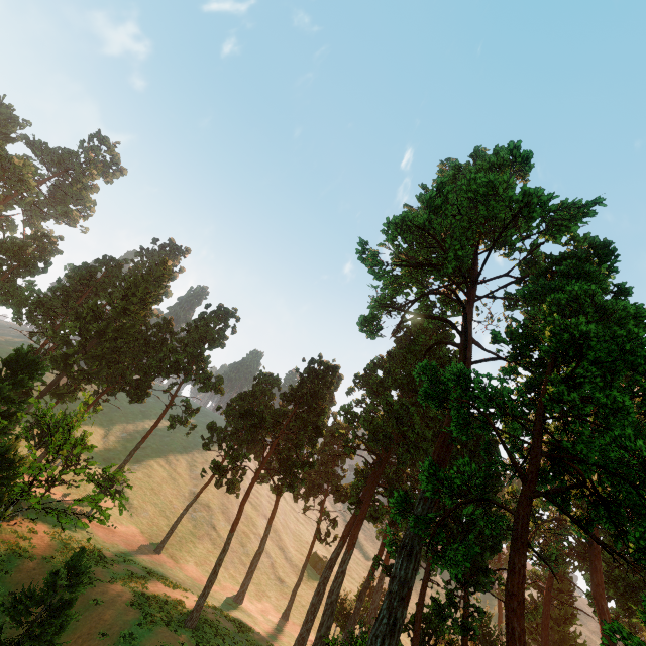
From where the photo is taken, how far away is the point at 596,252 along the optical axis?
1969 centimetres

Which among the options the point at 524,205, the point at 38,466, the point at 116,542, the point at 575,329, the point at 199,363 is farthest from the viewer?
the point at 199,363

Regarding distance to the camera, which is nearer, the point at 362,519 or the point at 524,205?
the point at 524,205

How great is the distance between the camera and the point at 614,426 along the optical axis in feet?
42.1

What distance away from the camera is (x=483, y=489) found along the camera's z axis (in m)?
18.7

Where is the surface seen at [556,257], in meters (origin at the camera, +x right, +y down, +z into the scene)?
(15.17, -4.23, 20.97)

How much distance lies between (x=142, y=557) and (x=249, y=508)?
33971mm

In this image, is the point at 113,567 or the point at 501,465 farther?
the point at 113,567

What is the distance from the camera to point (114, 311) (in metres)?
46.6

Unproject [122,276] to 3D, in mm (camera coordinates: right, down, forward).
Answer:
(-33264, -7792, 53625)

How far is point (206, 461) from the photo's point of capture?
71.4m

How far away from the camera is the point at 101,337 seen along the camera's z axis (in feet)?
144

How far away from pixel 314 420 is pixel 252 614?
21.1m

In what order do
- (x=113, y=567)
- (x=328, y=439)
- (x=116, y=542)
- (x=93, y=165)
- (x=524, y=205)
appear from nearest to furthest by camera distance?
(x=524, y=205) → (x=113, y=567) → (x=116, y=542) → (x=328, y=439) → (x=93, y=165)

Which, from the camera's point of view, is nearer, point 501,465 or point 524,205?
point 501,465

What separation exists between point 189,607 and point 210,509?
98.0 ft

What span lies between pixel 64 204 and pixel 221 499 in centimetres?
6661

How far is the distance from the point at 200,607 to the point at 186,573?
14.2 metres

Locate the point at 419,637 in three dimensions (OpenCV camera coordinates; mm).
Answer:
(6472, 21111, 21688)

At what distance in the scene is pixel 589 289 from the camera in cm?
1529

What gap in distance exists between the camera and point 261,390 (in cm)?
4462

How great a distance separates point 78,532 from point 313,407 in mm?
23618

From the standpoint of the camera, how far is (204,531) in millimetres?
46906
